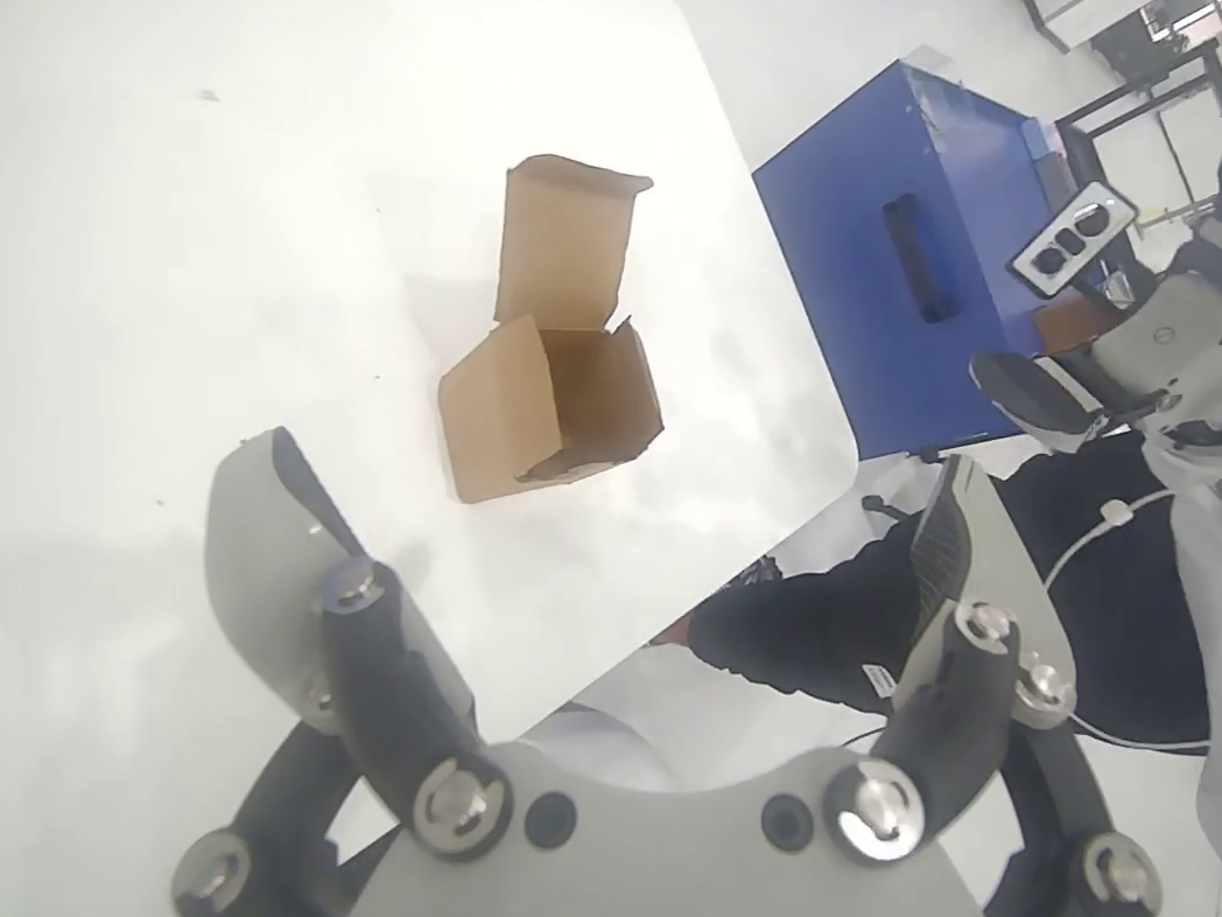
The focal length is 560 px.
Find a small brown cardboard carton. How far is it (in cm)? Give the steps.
Pixel: (567, 218)
Edges: (538, 155), (553, 483)
Span in the image = √((553 − 538)² + (483 − 155)²) = 328 px
Real span ≈ 16.2 cm
Distance = focal length × real span / span in the image = 560 × 16.2 / 328 = 27.7 cm
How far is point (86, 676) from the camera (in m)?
0.222
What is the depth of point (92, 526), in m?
0.236
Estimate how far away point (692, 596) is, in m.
0.433
